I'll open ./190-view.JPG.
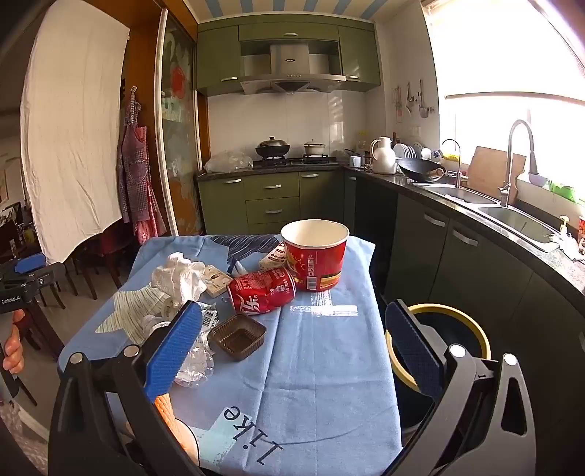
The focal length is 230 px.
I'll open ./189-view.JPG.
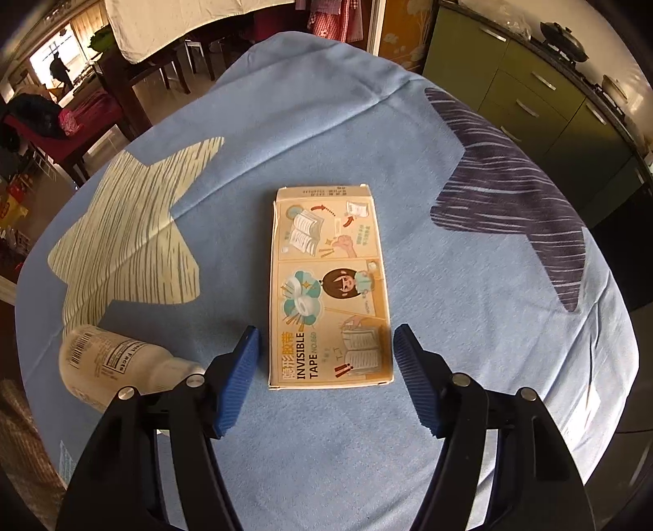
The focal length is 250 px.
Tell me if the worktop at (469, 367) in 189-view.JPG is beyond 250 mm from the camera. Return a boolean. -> false
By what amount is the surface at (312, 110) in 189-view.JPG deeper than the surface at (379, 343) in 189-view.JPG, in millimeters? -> The distance from the camera to the surface at (312, 110) in 189-view.JPG minus the distance to the surface at (379, 343) in 189-view.JPG comes out to 76 mm.
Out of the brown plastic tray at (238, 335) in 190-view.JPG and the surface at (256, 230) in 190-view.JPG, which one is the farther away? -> Of the brown plastic tray at (238, 335) in 190-view.JPG and the surface at (256, 230) in 190-view.JPG, the more distant from the viewpoint is the surface at (256, 230) in 190-view.JPG.
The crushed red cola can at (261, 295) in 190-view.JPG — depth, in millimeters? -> From where the picture was taken, the crushed red cola can at (261, 295) in 190-view.JPG is about 358 mm away.
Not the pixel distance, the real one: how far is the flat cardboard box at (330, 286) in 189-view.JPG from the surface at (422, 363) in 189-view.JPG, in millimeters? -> Measured point to point, the flat cardboard box at (330, 286) in 189-view.JPG and the surface at (422, 363) in 189-view.JPG are 57 mm apart.
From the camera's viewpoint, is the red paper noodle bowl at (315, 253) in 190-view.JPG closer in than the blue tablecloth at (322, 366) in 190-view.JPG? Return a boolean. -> false
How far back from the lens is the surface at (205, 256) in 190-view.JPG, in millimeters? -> The range from the camera to the surface at (205, 256) in 190-view.JPG is 582 mm.
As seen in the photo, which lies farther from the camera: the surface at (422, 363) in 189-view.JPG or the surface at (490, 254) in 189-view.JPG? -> For the surface at (422, 363) in 189-view.JPG versus the surface at (490, 254) in 189-view.JPG, the deeper object is the surface at (490, 254) in 189-view.JPG.
